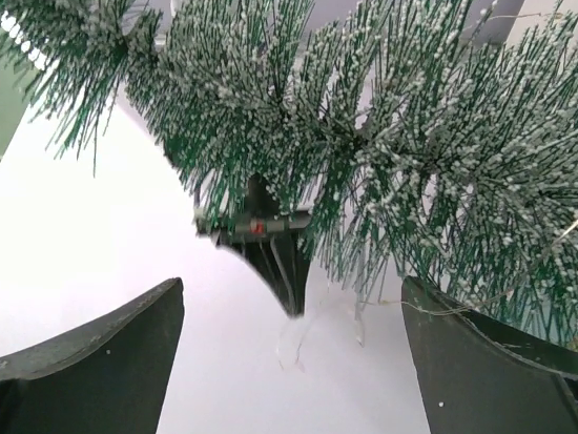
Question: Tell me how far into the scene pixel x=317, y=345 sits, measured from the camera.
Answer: Looks like 0.606 m.

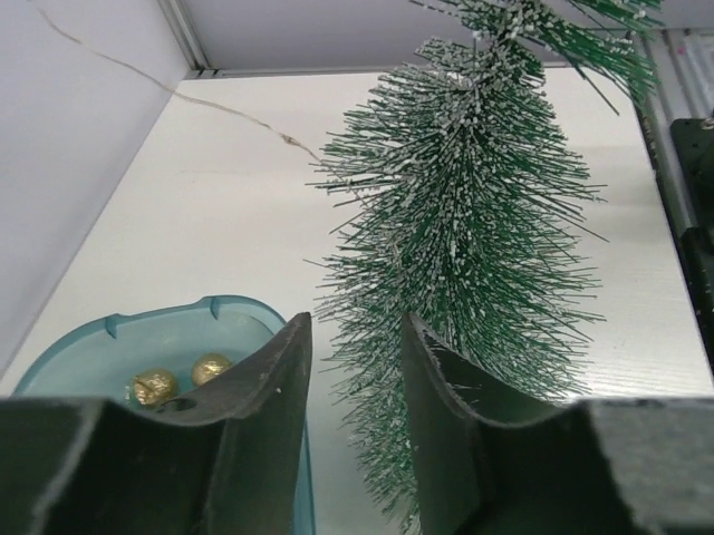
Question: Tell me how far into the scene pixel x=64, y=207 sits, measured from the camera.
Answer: Looks like 0.555 m.

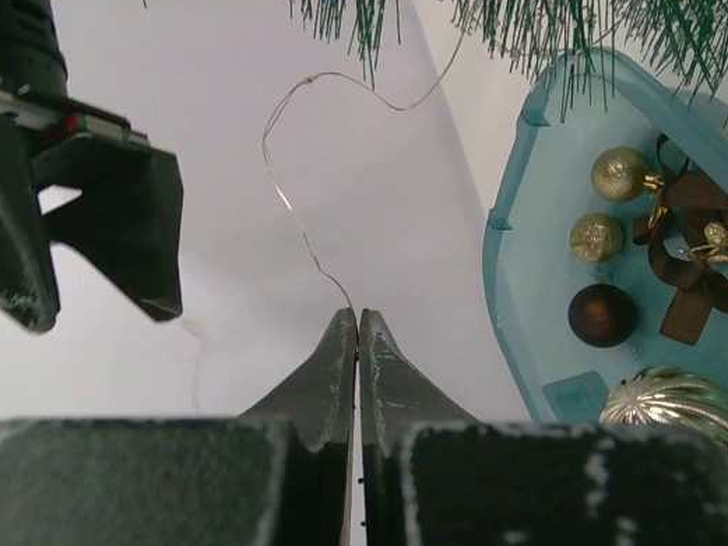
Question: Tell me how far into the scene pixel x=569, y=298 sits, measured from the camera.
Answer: Looks like 0.444 m.

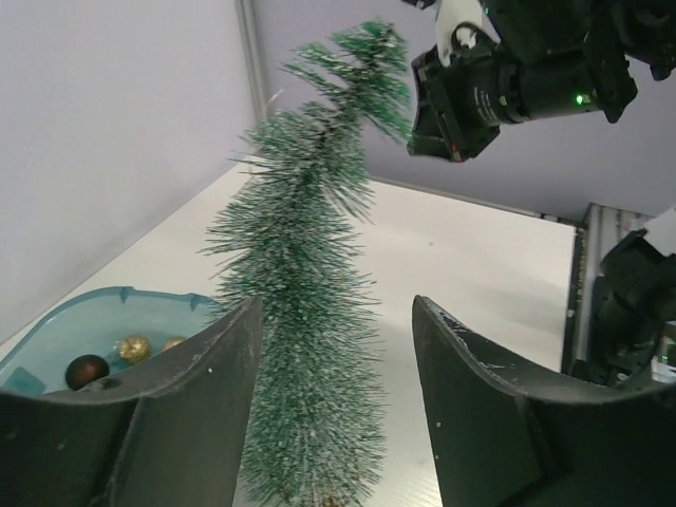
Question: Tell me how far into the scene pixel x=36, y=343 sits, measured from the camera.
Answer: Looks like 0.483 m.

